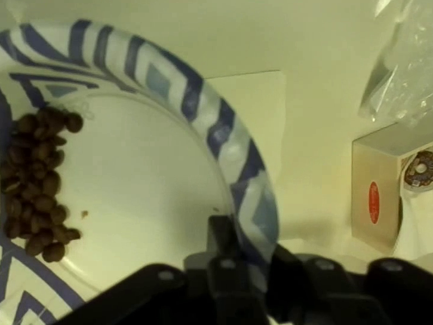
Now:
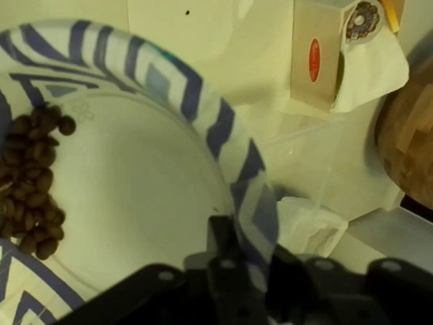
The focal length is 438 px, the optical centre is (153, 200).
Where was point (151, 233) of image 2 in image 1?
out of view
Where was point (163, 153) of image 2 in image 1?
hidden
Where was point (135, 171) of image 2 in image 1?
hidden
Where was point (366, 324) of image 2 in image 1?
on the gripper
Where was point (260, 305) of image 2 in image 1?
on the gripper
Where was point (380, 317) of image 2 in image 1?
on the gripper
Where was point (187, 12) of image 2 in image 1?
hidden
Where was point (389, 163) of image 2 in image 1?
out of view
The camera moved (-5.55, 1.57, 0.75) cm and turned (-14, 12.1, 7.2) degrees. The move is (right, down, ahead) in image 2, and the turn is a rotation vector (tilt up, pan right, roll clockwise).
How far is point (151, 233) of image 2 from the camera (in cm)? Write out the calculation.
Match in image 1: out of view, so can't triangulate
Depth ≈ 19.9 cm
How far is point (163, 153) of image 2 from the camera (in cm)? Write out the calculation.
Match in image 1: hidden, so can't triangulate
Depth ≈ 17.7 cm
